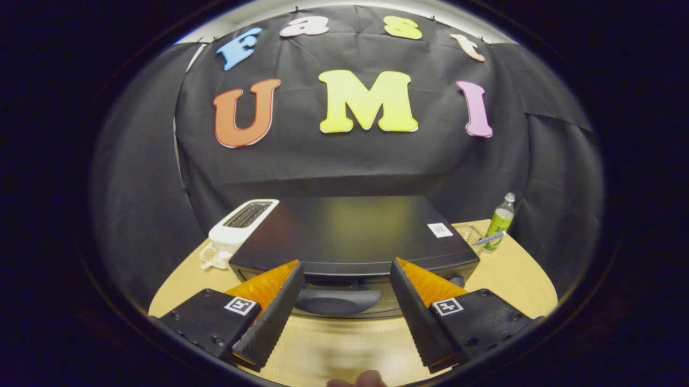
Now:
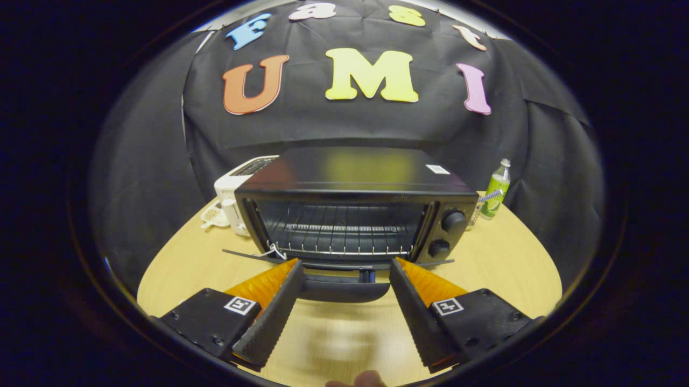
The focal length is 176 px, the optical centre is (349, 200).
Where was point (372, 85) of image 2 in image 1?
[368, 114]
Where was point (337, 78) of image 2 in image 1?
[331, 107]
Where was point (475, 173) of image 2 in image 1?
[476, 201]
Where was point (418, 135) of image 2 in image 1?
[418, 169]
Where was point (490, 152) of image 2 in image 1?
[491, 177]
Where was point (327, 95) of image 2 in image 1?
[322, 128]
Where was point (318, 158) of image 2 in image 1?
[313, 218]
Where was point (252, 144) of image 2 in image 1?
[247, 181]
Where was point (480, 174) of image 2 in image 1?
[481, 201]
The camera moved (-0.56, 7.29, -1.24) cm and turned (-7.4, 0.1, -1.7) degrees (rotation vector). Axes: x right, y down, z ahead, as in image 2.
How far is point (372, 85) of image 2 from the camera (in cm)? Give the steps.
Same point in image 1: (368, 114)
Lens distortion: too large to triangulate
Estimated depth ~ 48.5 cm
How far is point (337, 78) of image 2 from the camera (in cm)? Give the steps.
Same point in image 1: (331, 107)
Lens distortion: too large to triangulate
Estimated depth ~ 47.0 cm
